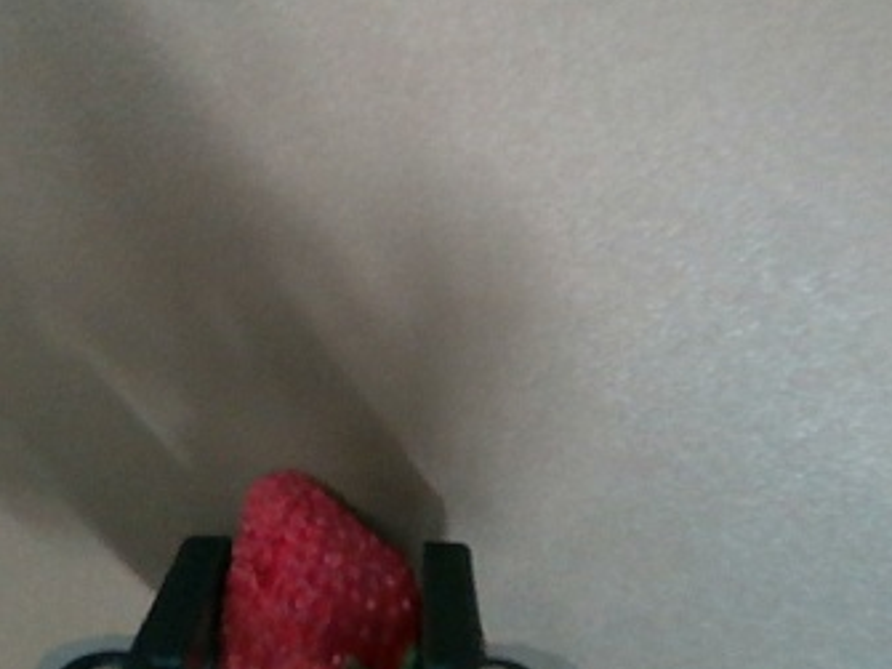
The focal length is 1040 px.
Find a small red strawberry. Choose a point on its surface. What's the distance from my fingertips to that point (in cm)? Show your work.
Where the fingertips would meet: at (324, 641), depth ≈ 16.4 cm
Small red strawberry: at (312, 593), depth ≈ 13.5 cm
Ahead = object depth − fingertip depth = 13.5 − 16.4 = -2.9 cm
Right of the fingertips ≈ 0.0 cm
Down from the fingertips ≈ -1.8 cm
Total distance = √(ahead² + right² + down²) = √((-2.9)² + 0.0² + (-1.8)²) = 3.4 cm
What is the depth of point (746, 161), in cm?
14.4
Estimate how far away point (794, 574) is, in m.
0.161
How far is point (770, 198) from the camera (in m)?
0.145
